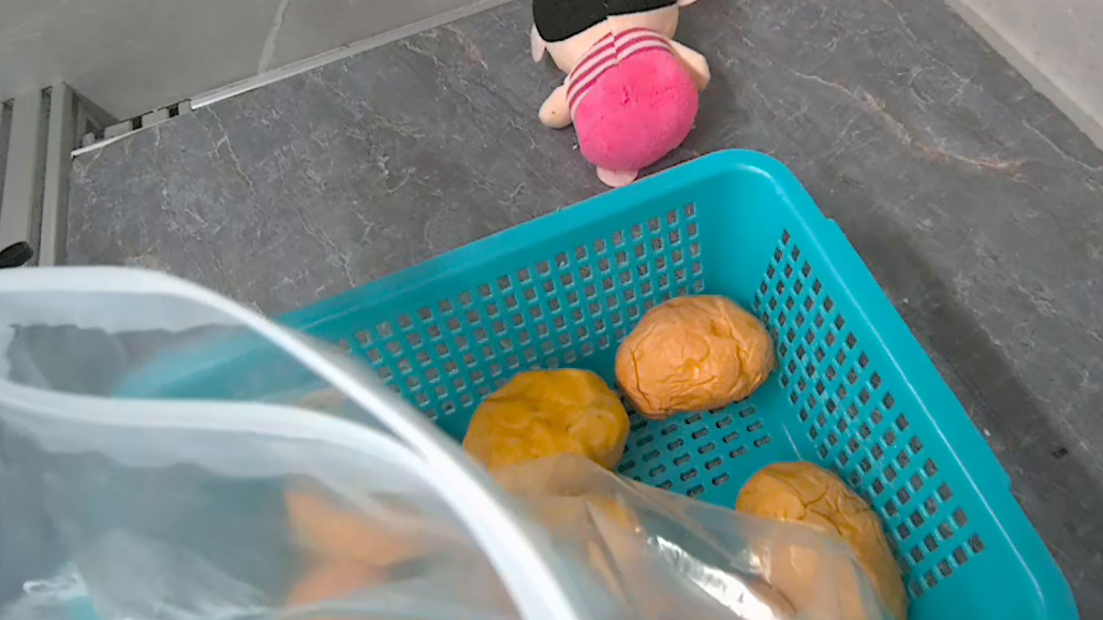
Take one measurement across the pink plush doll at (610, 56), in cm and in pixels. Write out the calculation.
Physical size ≈ 10.5 cm
Edge pixels: (554, 61), (694, 51)
Size in the image = √((694 - 554)² + (61 - 51)²) = 140 px
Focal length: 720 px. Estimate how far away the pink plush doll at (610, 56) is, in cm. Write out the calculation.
Distance = focal length · physical size / size in the image = 720 · 10.5 / 140 = 54.0 cm
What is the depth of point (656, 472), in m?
0.400
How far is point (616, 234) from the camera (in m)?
0.380
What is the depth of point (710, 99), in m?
0.561
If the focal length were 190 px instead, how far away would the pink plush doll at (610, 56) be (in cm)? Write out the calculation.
Distance = focal length · physical size / size in the image = 190 · 10.5 / 140 = 14.2 cm
